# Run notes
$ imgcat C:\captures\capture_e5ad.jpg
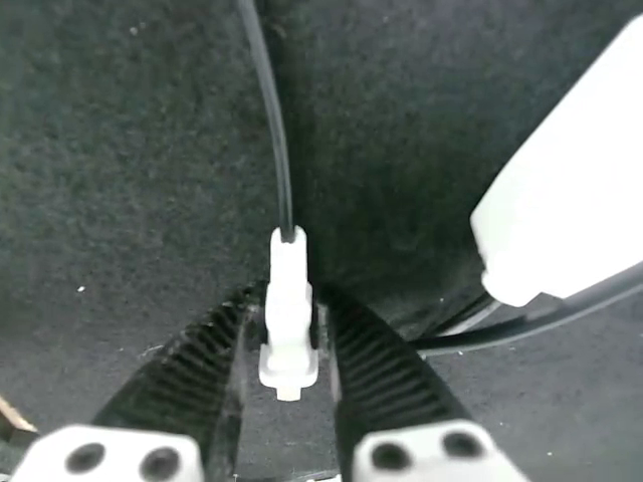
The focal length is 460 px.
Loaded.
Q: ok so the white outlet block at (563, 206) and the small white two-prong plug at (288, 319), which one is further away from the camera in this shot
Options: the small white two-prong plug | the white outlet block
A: the small white two-prong plug
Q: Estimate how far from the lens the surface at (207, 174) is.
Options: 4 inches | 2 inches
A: 4 inches
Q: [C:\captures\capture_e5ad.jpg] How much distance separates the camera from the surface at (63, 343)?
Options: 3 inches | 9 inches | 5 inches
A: 5 inches
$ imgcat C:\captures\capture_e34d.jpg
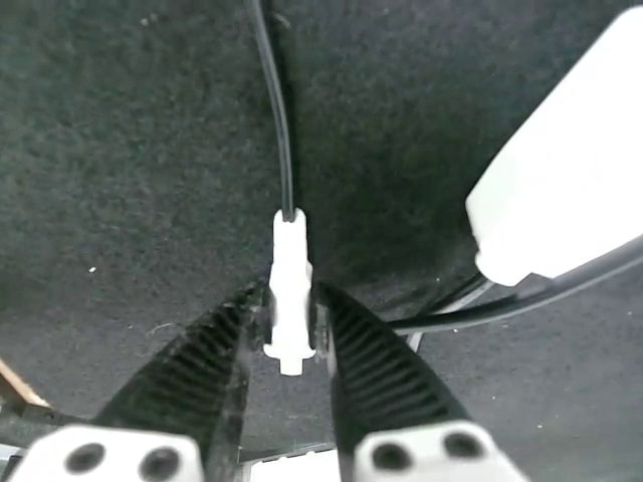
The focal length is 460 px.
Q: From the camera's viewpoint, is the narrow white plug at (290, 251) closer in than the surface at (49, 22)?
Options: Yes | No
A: No
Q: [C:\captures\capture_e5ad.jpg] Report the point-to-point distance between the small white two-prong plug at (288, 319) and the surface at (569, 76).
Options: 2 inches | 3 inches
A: 3 inches
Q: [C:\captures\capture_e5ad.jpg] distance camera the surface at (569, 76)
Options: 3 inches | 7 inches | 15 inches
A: 3 inches
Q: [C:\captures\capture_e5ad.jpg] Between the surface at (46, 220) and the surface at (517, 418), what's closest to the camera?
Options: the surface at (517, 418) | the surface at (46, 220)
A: the surface at (46, 220)
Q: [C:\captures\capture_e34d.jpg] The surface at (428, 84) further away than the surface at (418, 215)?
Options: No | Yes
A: No
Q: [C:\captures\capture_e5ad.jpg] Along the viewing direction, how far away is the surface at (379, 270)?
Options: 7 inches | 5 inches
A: 5 inches
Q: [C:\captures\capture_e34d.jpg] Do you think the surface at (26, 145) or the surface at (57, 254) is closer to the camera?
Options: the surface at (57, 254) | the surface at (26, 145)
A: the surface at (26, 145)
